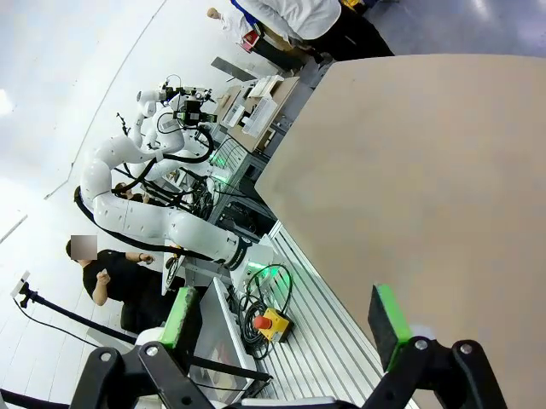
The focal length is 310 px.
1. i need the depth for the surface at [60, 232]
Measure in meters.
The camera is 2.827 m from the surface at [60, 232].
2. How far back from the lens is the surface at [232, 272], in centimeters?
Around 113.0 cm.
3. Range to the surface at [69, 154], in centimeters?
322.1 cm from the camera.
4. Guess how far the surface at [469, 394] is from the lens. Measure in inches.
I'd estimate 3.0 in.
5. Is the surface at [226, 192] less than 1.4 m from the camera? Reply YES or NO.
NO
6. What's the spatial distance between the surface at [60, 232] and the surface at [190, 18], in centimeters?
I'd say 283.5 cm.
